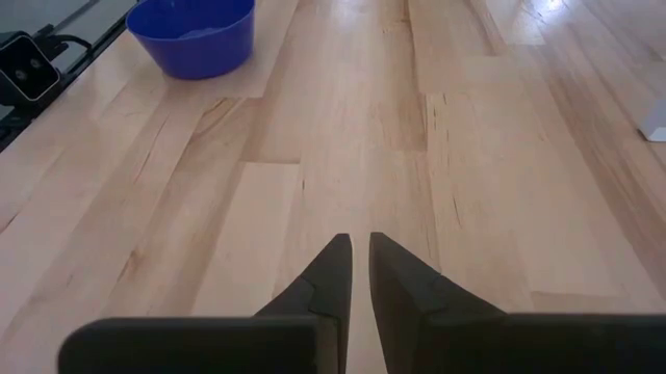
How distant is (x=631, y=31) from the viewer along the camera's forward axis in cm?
35.1

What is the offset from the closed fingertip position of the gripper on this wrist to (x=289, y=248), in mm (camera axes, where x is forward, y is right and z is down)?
(94, -36, 17)

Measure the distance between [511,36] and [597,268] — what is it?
0.266 meters

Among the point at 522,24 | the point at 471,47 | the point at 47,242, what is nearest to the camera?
the point at 47,242

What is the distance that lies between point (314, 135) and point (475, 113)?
0.434ft

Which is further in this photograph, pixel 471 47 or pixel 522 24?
pixel 522 24

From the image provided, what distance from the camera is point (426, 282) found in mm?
72

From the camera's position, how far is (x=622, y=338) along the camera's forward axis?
0.118 feet

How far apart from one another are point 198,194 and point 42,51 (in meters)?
0.214

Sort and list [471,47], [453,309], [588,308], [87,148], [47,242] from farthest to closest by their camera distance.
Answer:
[471,47]
[87,148]
[47,242]
[588,308]
[453,309]

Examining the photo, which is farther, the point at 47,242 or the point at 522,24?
the point at 522,24

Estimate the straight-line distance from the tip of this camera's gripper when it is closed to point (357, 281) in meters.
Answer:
0.086

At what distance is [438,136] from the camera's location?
26.1 cm

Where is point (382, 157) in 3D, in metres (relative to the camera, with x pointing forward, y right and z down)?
(0.249, 0.037, -0.024)

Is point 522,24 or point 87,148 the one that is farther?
point 522,24

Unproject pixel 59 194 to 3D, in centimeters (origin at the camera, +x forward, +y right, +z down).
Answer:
(23.7, -19.2, 0.3)

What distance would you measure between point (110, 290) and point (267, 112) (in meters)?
0.171

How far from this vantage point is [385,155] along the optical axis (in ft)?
0.819

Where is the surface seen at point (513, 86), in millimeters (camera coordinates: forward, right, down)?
(298, 161, -92)

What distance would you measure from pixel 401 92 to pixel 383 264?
23.8cm

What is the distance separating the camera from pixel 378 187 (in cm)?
23.1

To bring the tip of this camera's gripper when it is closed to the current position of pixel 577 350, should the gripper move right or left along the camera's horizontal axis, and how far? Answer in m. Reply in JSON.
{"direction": "right", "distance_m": 0.016}

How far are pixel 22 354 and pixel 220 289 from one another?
9.9cm

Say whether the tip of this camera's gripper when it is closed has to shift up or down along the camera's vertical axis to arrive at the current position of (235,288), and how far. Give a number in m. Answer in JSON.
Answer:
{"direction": "down", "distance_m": 0.036}

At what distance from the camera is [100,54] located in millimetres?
361

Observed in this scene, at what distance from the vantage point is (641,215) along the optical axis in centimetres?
21.0

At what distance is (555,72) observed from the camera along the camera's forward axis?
31.0 cm
